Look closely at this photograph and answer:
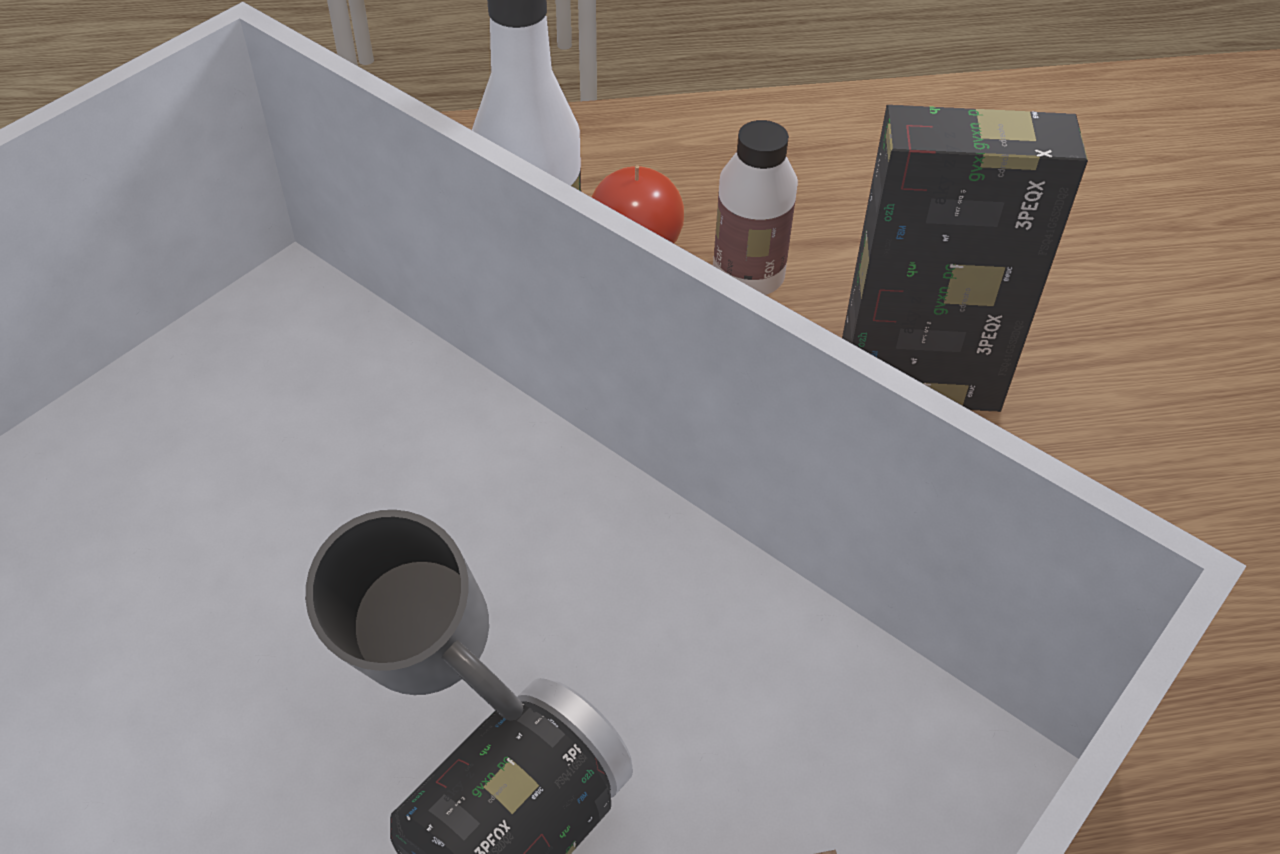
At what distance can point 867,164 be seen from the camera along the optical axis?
92.7 centimetres

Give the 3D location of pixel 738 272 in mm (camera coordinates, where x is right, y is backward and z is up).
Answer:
(62, -824, 98)

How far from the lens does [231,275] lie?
831mm

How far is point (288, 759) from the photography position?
62.3cm

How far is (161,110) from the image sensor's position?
28.48 inches

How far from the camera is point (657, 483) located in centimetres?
73.5

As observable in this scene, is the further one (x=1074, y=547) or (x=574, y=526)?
(x=574, y=526)

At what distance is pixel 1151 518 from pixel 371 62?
7.237 ft

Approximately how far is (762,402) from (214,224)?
0.380 meters

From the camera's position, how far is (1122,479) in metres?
0.745

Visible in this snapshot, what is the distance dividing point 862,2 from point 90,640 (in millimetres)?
2313

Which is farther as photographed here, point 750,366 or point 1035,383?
point 1035,383

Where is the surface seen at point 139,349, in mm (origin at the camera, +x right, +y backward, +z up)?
(-306, -796, 47)

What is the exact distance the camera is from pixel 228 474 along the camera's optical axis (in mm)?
734

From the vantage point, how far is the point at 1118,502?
1.709 feet

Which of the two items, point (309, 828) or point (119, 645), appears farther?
point (119, 645)

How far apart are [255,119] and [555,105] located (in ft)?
0.672

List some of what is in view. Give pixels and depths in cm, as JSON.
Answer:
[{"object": "jar", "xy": [519, 782], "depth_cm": 54.6}, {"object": "mug", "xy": [403, 607], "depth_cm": 61.1}]
